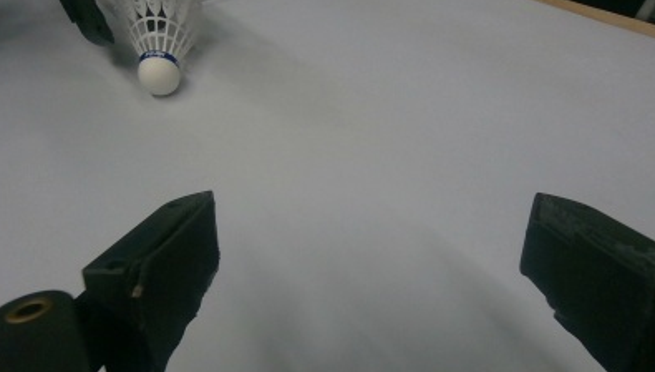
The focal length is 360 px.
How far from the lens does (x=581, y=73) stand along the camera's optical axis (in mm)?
277

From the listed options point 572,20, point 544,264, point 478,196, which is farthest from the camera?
point 572,20

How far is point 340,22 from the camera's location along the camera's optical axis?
338 mm

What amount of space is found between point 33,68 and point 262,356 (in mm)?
291

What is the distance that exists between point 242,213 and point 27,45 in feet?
0.903

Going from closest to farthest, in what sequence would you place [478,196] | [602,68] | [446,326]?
[446,326]
[478,196]
[602,68]

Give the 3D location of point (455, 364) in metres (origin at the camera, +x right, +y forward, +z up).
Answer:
(0.048, 0.134, -0.068)

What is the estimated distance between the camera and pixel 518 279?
6.24 inches

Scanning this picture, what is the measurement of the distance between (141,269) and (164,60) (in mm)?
217

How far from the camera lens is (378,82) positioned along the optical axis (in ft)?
0.879

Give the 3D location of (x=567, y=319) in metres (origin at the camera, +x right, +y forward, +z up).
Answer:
(0.051, 0.075, -0.029)

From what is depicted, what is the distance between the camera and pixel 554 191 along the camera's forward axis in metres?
0.195

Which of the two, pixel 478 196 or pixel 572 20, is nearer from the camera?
pixel 478 196

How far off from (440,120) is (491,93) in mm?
54

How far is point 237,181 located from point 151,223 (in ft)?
0.401

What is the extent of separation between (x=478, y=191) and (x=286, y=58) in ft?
0.602

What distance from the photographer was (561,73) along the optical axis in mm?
278

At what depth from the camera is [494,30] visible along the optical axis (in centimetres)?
32.7

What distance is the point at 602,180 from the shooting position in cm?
20.1

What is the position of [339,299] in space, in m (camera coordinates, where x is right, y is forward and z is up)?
(0.005, 0.152, -0.048)

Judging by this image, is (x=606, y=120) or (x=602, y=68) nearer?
(x=606, y=120)

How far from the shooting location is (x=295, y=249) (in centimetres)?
16.8
